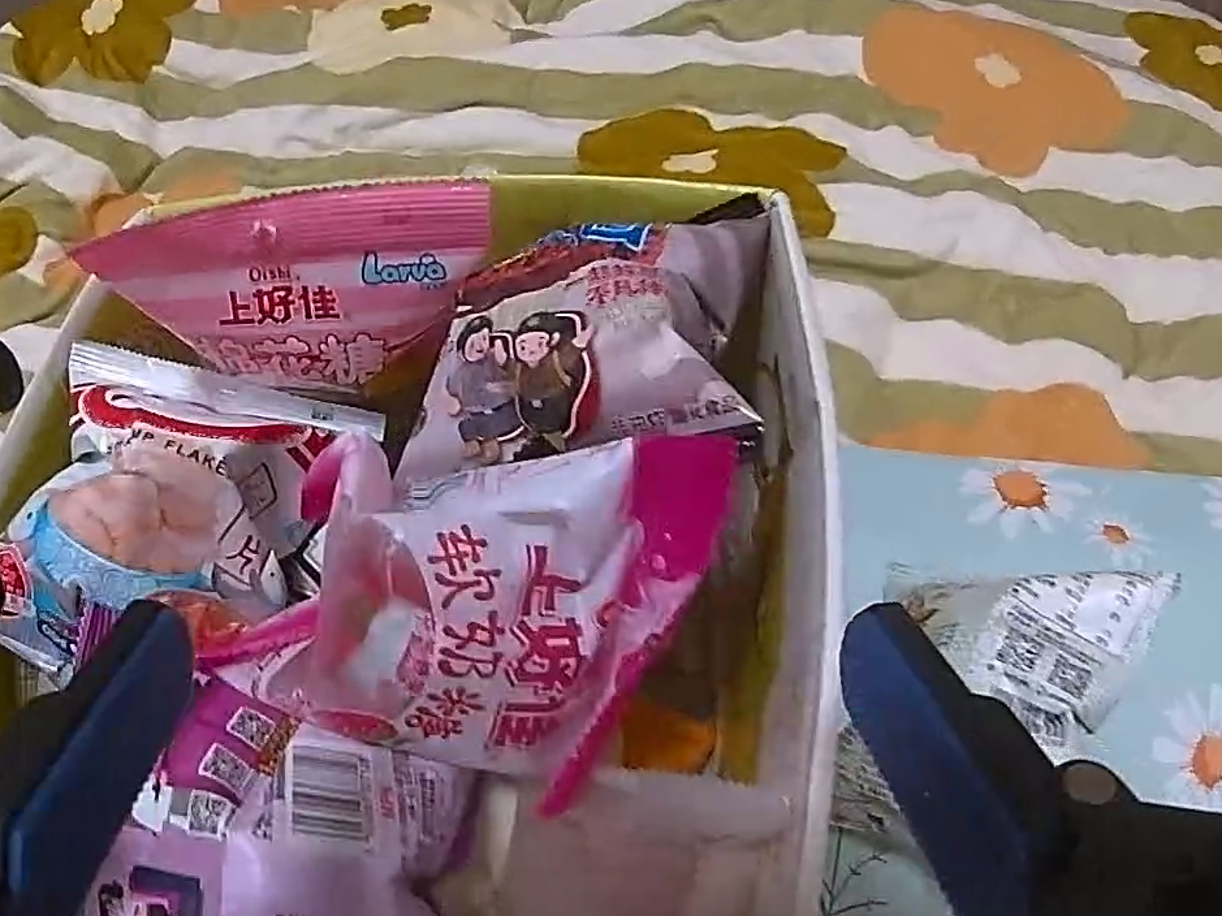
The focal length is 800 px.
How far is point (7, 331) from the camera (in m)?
0.69
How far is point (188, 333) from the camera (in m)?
0.25
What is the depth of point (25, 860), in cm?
5.9
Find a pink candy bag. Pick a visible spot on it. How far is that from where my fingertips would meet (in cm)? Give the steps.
Where the fingertips would meet: pixel (516, 608), depth: about 12.9 cm
Pink candy bag: pixel (294, 289), depth: about 23.9 cm
Ahead = object depth - fingertip depth = 23.9 - 12.9 = 11.0 cm
Right of the fingertips: about -6.7 cm
Down from the fingertips: about -6.7 cm
Total distance = sqrt(ahead^2 + right^2 + down^2) = sqrt(11.0^2 + (-6.7)^2 + (-6.7)^2) = 14.5 cm
